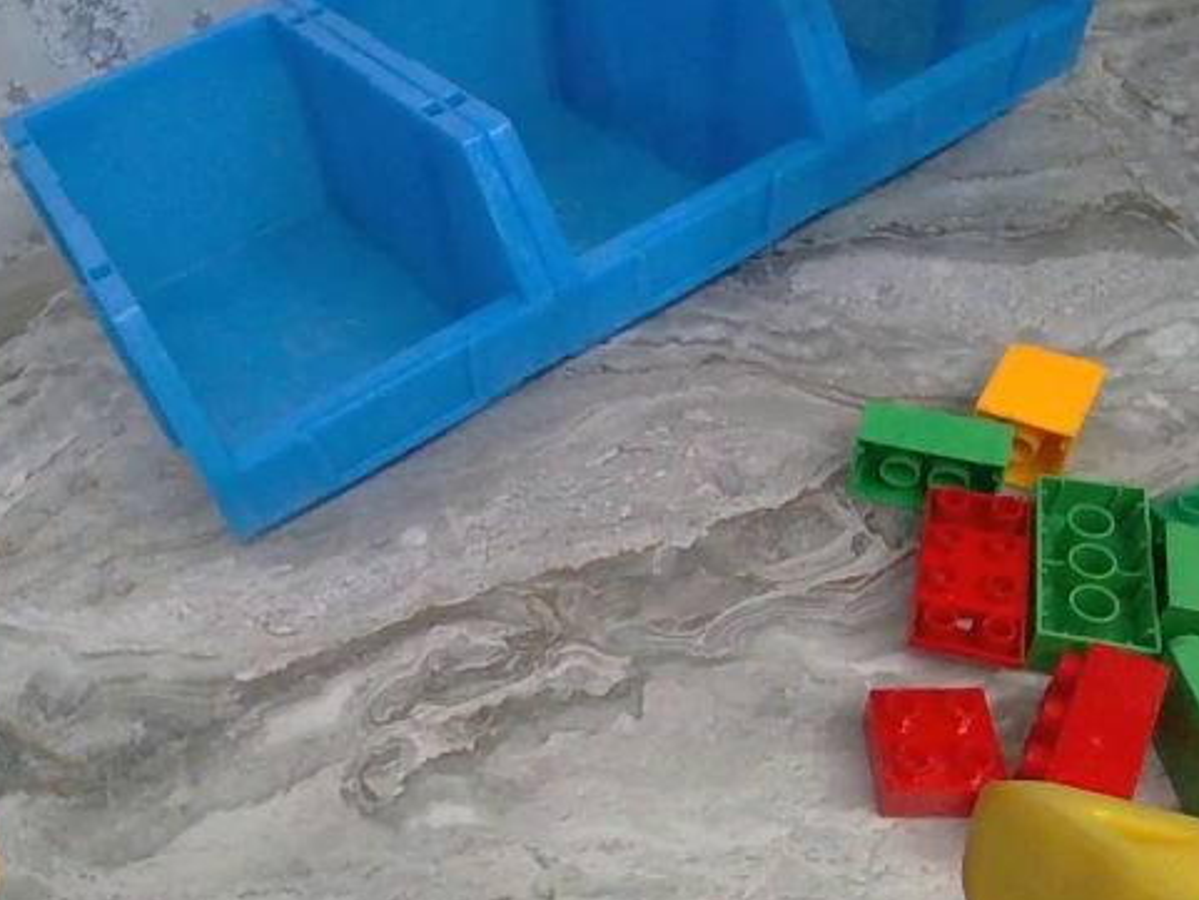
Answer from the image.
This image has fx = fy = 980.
Q: After a vertical flip (top swapped with bottom), which half of the image would the green brick at (913, 450) be in, right or left?
A: Right.
Q: A graduated filter darkens the photo progressively toward its bottom edge. Which of the red lego at (936, 756) or the green brick at (913, 450) gets darkened more?
A: The red lego.
